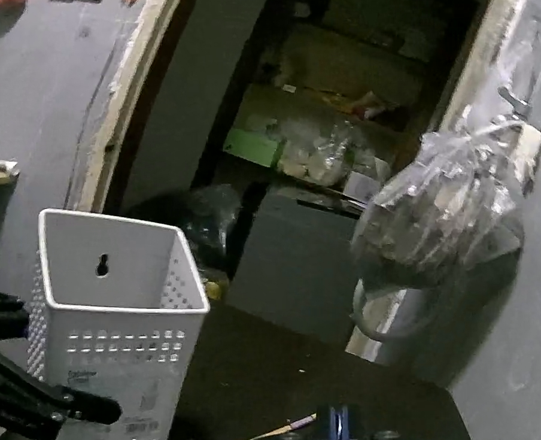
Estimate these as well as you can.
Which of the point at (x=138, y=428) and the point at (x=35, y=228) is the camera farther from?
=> the point at (x=35, y=228)
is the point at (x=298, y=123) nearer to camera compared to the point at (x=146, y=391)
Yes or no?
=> no
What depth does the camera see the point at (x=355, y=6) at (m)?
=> 2.083 m
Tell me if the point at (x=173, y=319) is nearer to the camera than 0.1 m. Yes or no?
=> no
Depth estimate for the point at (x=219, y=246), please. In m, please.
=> 1.910 m
